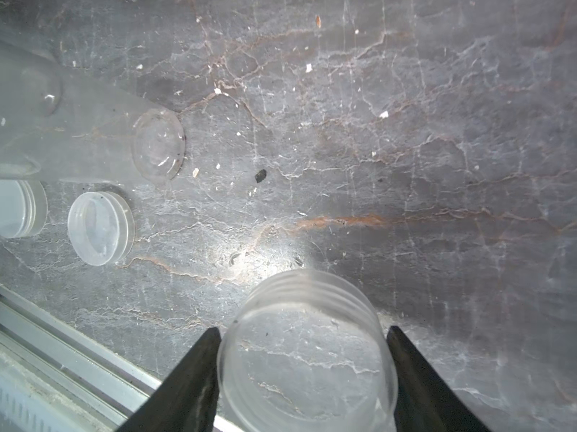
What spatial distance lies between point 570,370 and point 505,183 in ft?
0.30

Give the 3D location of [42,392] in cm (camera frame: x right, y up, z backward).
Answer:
(-23.8, -16.0, -25.9)

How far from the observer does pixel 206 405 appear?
83mm

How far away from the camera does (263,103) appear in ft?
0.51

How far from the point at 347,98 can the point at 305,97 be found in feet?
0.08

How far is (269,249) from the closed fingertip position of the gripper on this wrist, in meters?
0.07

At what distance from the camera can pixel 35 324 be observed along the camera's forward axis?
0.26 m

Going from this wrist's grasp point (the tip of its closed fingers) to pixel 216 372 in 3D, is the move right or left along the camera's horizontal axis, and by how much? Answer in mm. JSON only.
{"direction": "left", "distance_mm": 33}

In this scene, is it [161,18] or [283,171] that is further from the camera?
[161,18]

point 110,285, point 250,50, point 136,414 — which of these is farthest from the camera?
point 110,285

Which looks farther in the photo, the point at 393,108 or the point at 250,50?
the point at 250,50

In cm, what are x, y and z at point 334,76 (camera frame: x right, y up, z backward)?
(2.8, 7.7, -13.9)

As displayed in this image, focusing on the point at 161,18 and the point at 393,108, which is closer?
the point at 393,108

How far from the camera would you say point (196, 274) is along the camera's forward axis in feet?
0.60

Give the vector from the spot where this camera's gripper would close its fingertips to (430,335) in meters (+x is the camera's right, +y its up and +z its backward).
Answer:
(0.073, -0.015, -0.037)

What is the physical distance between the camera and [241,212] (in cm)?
16.7

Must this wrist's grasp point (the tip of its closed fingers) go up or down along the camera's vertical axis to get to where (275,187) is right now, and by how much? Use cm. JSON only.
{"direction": "up", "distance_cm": 6.5}

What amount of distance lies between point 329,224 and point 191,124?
0.387 feet

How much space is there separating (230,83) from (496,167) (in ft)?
0.54

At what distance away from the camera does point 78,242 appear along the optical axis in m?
0.21

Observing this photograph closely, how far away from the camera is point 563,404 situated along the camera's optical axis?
11.4 cm

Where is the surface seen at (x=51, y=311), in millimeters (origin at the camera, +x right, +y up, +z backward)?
(-220, -83, -246)

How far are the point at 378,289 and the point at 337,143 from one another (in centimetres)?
8.5

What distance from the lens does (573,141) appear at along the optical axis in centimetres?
10.3

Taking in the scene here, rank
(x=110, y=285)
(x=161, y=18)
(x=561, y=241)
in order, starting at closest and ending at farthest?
(x=561, y=241) → (x=161, y=18) → (x=110, y=285)

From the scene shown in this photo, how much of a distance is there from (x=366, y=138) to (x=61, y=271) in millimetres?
284

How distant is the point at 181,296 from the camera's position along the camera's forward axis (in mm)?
191
